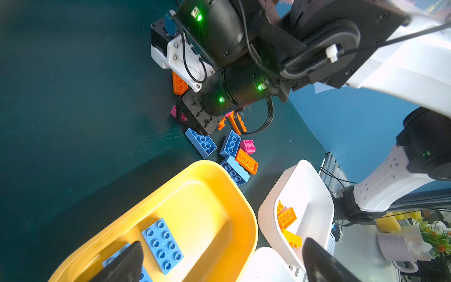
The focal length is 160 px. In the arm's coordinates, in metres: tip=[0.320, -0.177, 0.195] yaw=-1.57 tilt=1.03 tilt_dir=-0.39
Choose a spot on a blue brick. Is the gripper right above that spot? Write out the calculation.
Blue brick: at (165, 250)
Going straight down, the gripper lands at: (157, 243)
Error right in the image: about 0.012 m
Error up in the image: about -0.009 m
Image right, in the arm's axes = (cos(yaw), sin(yaw)) = (cos(-1.57), sin(-1.57)) = (0.001, -1.000)
Image up, in the arm's axes = (-sin(yaw), cos(yaw)) = (1.000, 0.001)
Move = error right * image right + error up * image up = 0.012 * (0.001, -1.000) + (-0.009) * (1.000, 0.001) = (-0.009, -0.012) m
Target = tip + move = (0.320, -0.177) + (-0.009, -0.012) = (0.311, -0.189) m
Distance to move = sqrt((-0.009)^2 + (-0.012)^2) = 0.015 m
Lined up (within 0.02 m)? 0.015 < 0.02, so yes
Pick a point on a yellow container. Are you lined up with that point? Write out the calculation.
Yellow container: at (202, 206)
Going straight down, the gripper lands at: (157, 243)
Error right in the image: about 0.076 m
Error up in the image: about 0.054 m
Image right, in the arm's axes = (cos(yaw), sin(yaw)) = (cos(-1.57), sin(-1.57)) = (0.001, -1.000)
Image up, in the arm's axes = (-sin(yaw), cos(yaw)) = (1.000, 0.001)
Move = error right * image right + error up * image up = 0.076 * (0.001, -1.000) + 0.054 * (1.000, 0.001) = (0.054, -0.076) m
Target = tip + move = (0.320, -0.177) + (0.054, -0.076) = (0.374, -0.253) m
Distance to move = sqrt(0.054^2 + (-0.076)^2) = 0.093 m
Lined up (within 0.02 m)? 0.093 >= 0.02, so no
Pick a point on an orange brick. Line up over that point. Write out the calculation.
Orange brick: at (245, 160)
Going straight down, the gripper lands at: (157, 243)
Error right in the image: about 0.179 m
Error up in the image: about 0.161 m
Image right, in the arm's axes = (cos(yaw), sin(yaw)) = (cos(-1.57), sin(-1.57)) = (0.001, -1.000)
Image up, in the arm's axes = (-sin(yaw), cos(yaw)) = (1.000, 0.001)
Move = error right * image right + error up * image up = 0.179 * (0.001, -1.000) + 0.161 * (1.000, 0.001) = (0.161, -0.179) m
Target = tip + move = (0.320, -0.177) + (0.161, -0.179) = (0.481, -0.356) m
Distance to move = sqrt(0.161^2 + (-0.179)^2) = 0.241 m
Lined up before the move (within 0.02 m)? 0.241 >= 0.02, so no
